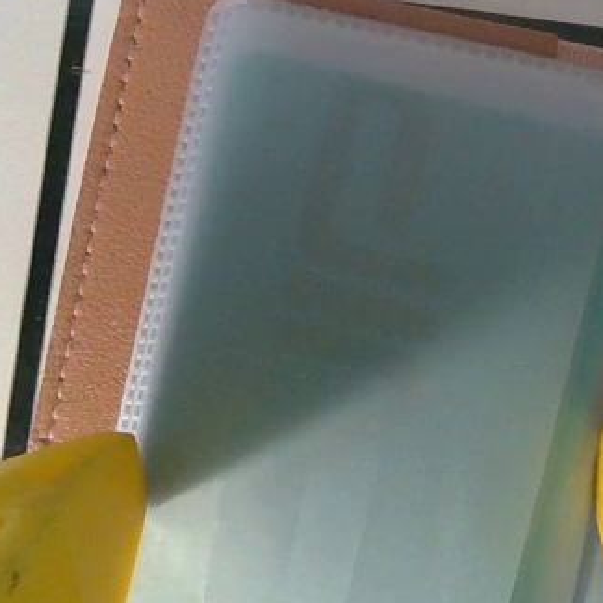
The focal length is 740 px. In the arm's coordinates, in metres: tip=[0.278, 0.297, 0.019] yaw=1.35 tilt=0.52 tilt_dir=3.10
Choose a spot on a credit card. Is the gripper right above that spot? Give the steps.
Credit card: pixel (390, 338)
Where the gripper would land: (366, 469)
Gap right in the picture: about 0.003 m
Gap up in the picture: about 0.017 m
Picture right, in the arm's axes = (cos(yaw), sin(yaw)) = (cos(1.35), sin(1.35)) = (0.219, 0.976)
Picture up, in the arm's axes = (-sin(yaw), cos(yaw)) = (-0.976, 0.219)
Move = gap right * picture right + gap up * picture up = 0.003 * (0.219, 0.976) + 0.017 * (-0.976, 0.219) = (-0.016, 0.007) m
New position = tip + move = (0.278, 0.297) + (-0.016, 0.007) = (0.262, 0.304) m
Length of the move = sqrt((-0.016)^2 + 0.007^2) = 0.017 m
Lined up (within 0.02 m)? 0.017 < 0.02, so yes
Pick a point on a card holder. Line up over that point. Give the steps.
Card holder: pixel (128, 230)
Where the gripper would land: (366, 469)
Gap right in the picture: about -0.034 m
Gap up in the picture: about 0.031 m
Picture right, in the arm's axes = (cos(yaw), sin(yaw)) = (cos(1.35), sin(1.35)) = (0.219, 0.976)
Picture up, in the arm's axes = (-sin(yaw), cos(yaw)) = (-0.976, 0.219)
Move = gap right * picture right + gap up * picture up = -0.034 * (0.219, 0.976) + 0.031 * (-0.976, 0.219) = (-0.038, -0.026) m
New position = tip + move = (0.278, 0.297) + (-0.038, -0.026) = (0.240, 0.271) m
Length of the move = sqrt((-0.038)^2 + (-0.026)^2) = 0.046 m
Lined up before the move (within 0.02 m)? 0.046 >= 0.02, so no
